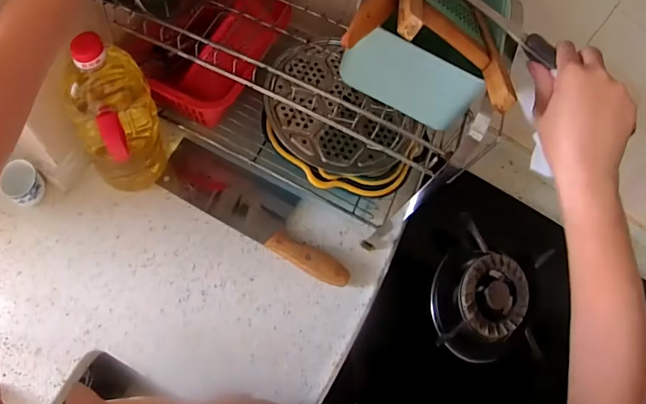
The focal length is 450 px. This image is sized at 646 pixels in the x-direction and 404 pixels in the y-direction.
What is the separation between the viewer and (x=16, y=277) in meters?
0.544

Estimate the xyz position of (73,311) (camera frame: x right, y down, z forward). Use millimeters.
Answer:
(-336, 163, 548)

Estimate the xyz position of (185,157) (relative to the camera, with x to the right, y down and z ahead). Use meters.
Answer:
(-0.211, -0.068, 0.669)

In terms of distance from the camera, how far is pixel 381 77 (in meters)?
0.413

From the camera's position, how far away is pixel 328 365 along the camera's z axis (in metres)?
0.606

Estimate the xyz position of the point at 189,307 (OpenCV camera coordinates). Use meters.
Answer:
(-0.176, 0.148, 0.588)

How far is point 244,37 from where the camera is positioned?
54.6 cm

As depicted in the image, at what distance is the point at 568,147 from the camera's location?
0.287 m

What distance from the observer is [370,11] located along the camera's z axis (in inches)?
11.35

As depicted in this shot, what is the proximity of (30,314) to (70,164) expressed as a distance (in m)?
0.234

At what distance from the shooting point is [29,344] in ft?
1.692

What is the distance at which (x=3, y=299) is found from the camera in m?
0.531

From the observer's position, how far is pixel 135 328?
1.839 feet
